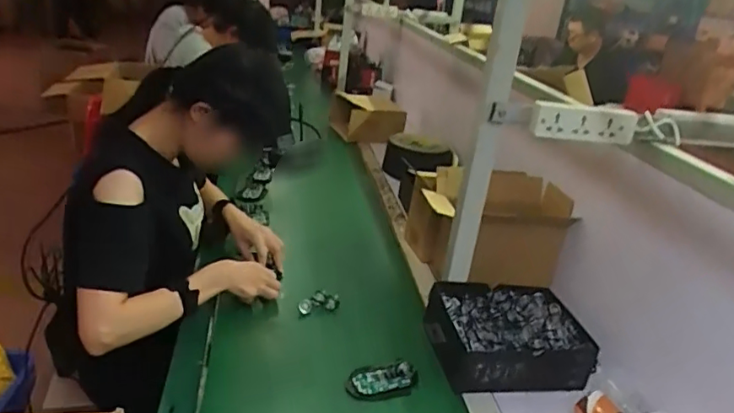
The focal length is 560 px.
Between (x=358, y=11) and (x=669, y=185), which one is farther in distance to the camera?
(x=358, y=11)

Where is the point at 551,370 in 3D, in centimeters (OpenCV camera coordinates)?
(29.1, 25.9, 89.1)

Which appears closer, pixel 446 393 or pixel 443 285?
pixel 446 393

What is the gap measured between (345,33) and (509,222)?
1.520 m

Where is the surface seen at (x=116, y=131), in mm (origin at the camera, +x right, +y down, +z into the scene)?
(-464, -140, 1047)

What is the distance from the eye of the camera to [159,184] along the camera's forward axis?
3.444 feet

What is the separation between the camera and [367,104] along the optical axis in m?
1.965

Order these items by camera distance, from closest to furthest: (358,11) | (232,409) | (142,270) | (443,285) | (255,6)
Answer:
(232,409), (443,285), (142,270), (255,6), (358,11)

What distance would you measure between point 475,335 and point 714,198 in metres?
0.407

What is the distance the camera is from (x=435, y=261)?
1.206 metres

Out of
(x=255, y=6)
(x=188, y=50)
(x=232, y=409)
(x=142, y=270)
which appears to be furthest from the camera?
(x=188, y=50)

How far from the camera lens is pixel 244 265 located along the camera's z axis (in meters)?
1.008

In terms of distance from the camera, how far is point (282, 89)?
97.3cm

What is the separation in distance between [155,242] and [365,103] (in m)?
1.032

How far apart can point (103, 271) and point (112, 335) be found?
0.391m

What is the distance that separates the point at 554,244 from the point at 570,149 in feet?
0.875

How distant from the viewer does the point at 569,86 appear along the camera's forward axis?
65.35 inches

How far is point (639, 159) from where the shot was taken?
91.0cm

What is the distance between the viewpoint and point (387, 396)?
0.852m

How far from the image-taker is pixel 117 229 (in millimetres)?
1124

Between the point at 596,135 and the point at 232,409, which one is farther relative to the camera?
the point at 596,135

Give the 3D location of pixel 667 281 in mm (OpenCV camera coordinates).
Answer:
(469, 117, 881)

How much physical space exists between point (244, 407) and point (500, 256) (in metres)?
0.540
